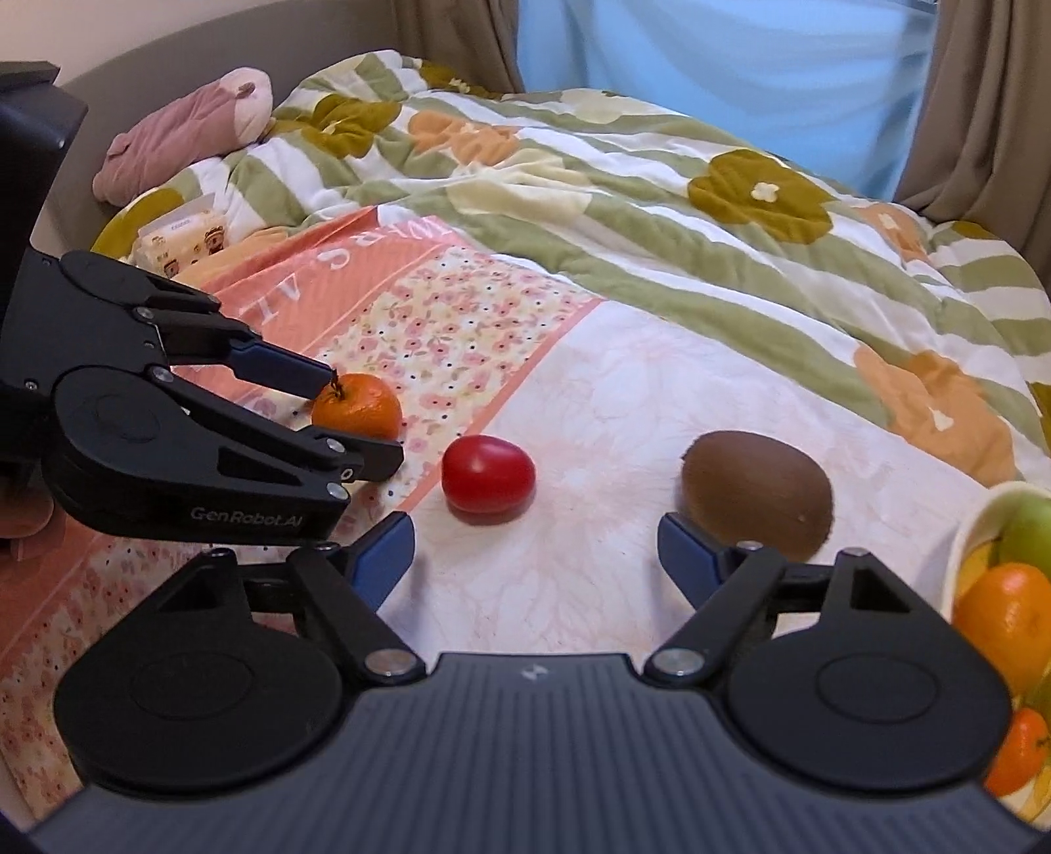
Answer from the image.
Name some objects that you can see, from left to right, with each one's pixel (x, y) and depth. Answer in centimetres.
brown curtain: [476, 39]; 112.9 cm
red cherry tomato: [481, 474]; 18.0 cm
floral striped bedding: [600, 284]; 62.1 cm
brown kiwi fruit: [736, 486]; 16.7 cm
blue curtain: [833, 89]; 89.7 cm

